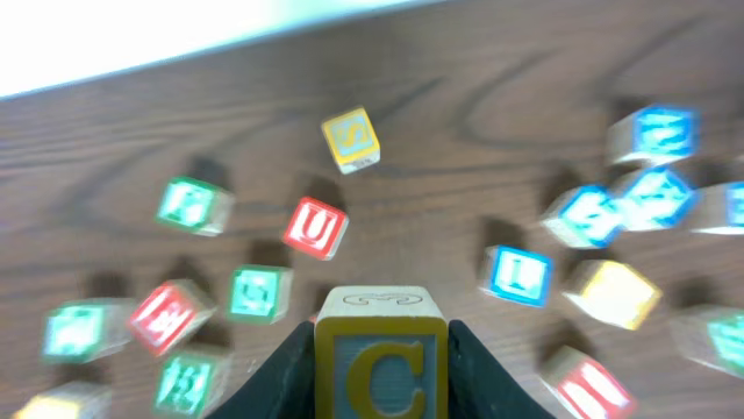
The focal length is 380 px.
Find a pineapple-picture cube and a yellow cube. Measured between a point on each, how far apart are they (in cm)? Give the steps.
Pineapple-picture cube: at (262, 283), depth ≈ 23.3 cm
Yellow cube: at (610, 291), depth ≈ 22.8 cm
Offset across the image ≈ 21.4 cm
Depth offset = 23.3 - 22.8 = 0.5 cm
Straight-line distance = √(offset across the image² + depth offset²) = √(21.4² + 0.5²) = 21.4 cm
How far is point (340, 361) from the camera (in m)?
0.080
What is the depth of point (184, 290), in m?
0.243
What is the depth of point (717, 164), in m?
0.269
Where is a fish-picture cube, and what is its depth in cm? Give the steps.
Pixel: (347, 128)
Edges: (341, 114), (363, 168)
Size in the image = √((363 - 341)² + (168 - 114)²) = 58 px
Actual size ≈ 3.9 cm
Depth = focal length × actual size / size in the image = 380 × 3.9 / 58 = 25.6 cm
